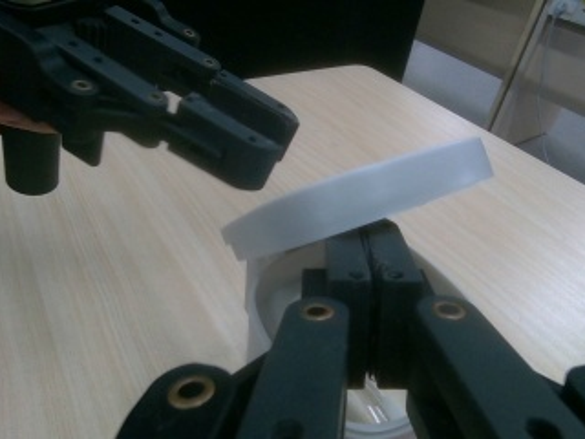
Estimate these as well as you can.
Depth estimate for the surface at (403, 88), please.
Answer:
Approx. 0.552 meters
Distance of the tilted lid located at (359, 196) from the lens?
Answer:
Approx. 0.091 meters
Camera-to-surface at (178, 198) range?
Answer:
Approx. 0.336 meters
